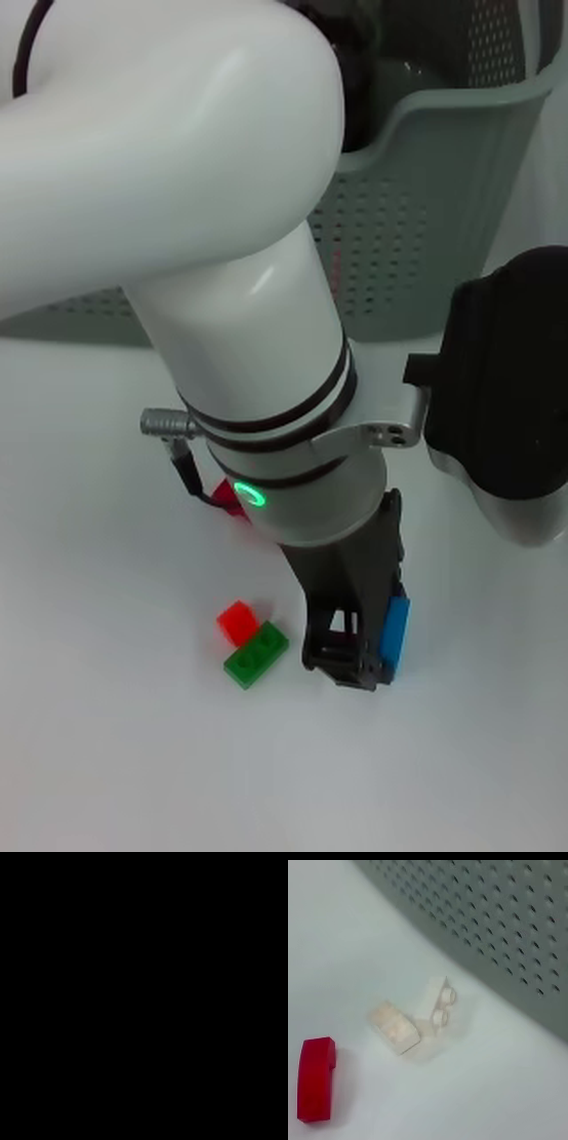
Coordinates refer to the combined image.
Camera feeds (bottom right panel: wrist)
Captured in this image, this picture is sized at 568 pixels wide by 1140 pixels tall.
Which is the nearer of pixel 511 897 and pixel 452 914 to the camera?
pixel 511 897

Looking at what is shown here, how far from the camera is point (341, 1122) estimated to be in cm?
31.3

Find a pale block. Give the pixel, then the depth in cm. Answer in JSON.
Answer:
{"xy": [395, 1027], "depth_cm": 33.6}

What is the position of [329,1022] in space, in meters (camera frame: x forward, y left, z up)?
(0.358, 0.057, -0.013)

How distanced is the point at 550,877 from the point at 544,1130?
0.121 m

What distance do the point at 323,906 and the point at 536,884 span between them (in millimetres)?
225

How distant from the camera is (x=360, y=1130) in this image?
0.308m

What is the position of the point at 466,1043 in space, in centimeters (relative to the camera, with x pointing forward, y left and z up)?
(32.8, -2.0, -2.3)

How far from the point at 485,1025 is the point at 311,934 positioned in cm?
14.7

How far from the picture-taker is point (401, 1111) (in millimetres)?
310

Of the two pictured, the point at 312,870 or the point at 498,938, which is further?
the point at 312,870

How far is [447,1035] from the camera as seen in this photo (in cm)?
33.4

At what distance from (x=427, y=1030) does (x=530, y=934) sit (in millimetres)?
97

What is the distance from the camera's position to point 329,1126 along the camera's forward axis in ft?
1.028

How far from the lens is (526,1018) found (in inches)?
12.93

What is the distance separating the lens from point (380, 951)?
1.267ft

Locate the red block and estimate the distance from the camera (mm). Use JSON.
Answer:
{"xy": [316, 1079], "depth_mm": 315}

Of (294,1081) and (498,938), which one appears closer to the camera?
(498,938)

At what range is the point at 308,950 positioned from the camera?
40.2 centimetres
